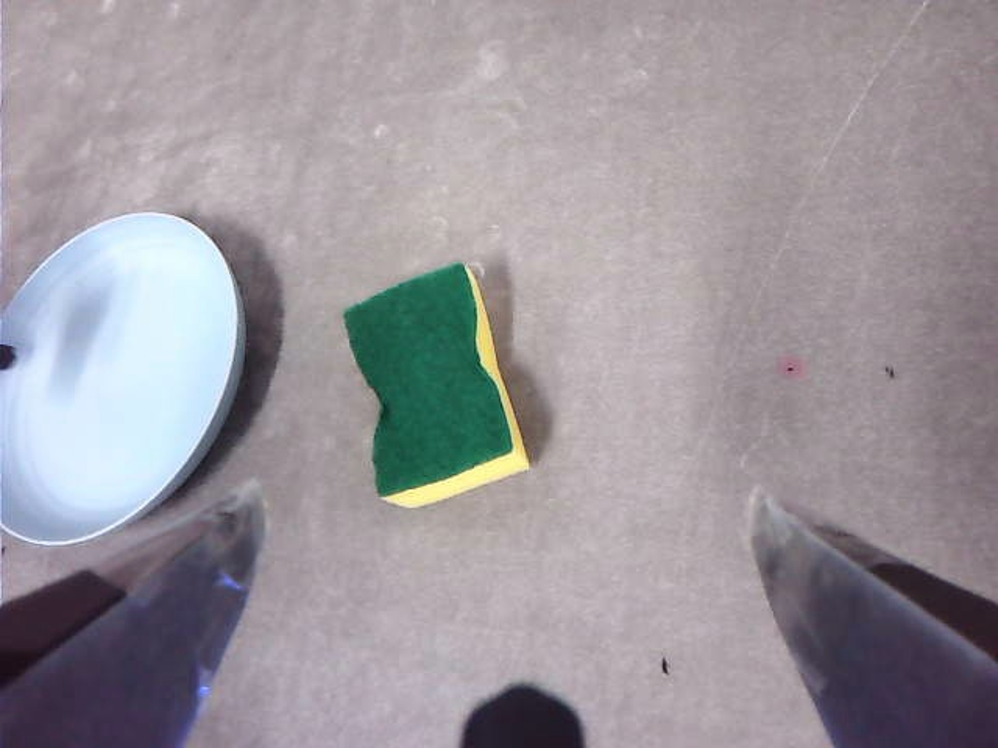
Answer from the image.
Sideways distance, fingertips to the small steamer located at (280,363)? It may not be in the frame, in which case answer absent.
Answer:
absent
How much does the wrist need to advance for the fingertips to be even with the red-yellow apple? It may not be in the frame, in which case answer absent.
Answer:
absent
